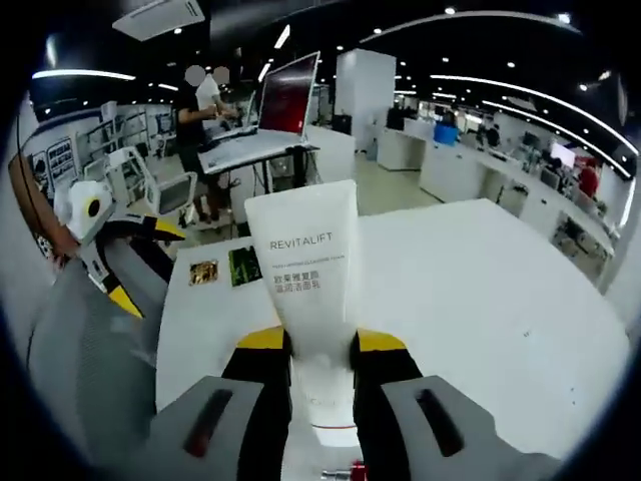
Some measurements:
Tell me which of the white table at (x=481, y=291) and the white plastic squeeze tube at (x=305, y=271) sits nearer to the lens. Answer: the white plastic squeeze tube
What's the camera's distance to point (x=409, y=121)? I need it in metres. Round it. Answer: 2.78 metres
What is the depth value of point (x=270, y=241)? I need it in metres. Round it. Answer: 0.09 metres
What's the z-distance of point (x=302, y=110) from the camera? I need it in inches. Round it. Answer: 18 inches
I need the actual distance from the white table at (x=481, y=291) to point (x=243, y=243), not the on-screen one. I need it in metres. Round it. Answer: 0.52 metres
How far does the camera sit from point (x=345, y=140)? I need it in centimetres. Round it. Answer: 184 centimetres
